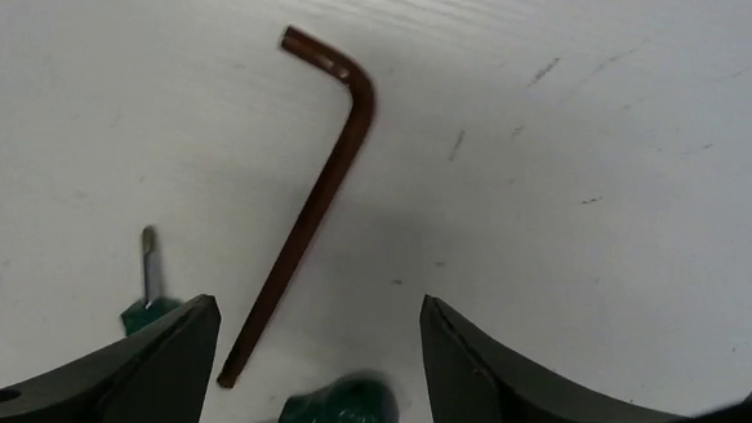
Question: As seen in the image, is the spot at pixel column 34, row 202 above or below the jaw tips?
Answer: Above.

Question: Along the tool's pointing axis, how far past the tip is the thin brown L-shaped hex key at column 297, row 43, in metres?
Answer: 0.111 m.

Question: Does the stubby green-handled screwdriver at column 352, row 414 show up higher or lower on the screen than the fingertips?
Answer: Lower.

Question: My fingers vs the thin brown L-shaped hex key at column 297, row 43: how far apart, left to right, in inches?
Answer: 0.4 in left.

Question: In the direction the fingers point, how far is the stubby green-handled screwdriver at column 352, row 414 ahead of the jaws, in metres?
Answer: 0.012 m.

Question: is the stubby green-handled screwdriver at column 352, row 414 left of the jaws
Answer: No.

